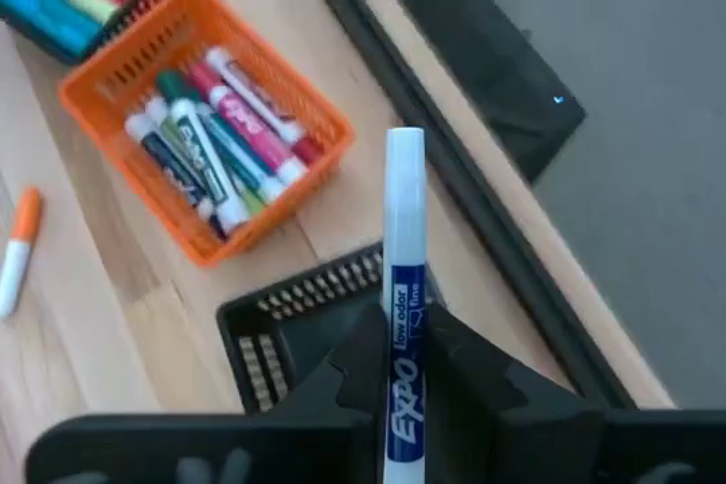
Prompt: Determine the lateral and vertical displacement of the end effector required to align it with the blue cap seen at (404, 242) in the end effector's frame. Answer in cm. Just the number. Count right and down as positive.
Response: (0, -2)

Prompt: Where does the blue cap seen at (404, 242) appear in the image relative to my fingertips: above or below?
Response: above

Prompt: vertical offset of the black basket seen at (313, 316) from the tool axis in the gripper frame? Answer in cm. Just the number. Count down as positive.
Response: 8

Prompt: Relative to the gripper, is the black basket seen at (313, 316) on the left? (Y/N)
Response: Y

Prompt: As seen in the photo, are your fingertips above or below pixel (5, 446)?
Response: above

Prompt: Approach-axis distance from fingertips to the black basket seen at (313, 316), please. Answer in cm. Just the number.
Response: 14

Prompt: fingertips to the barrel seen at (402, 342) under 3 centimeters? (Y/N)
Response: Y

